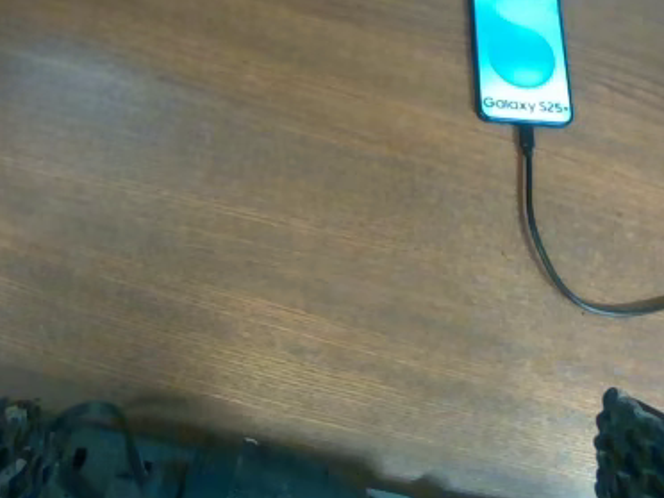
Which direction, left or right, aligns the end effector with the phone? -> right
How far vertically does the phone sit from the gripper's forward line, in the gripper's own frame? Round it. -> up: 2 cm
Project the fingertip-to-phone vector onto the approach axis: how long is it? Round it. -> 42 cm
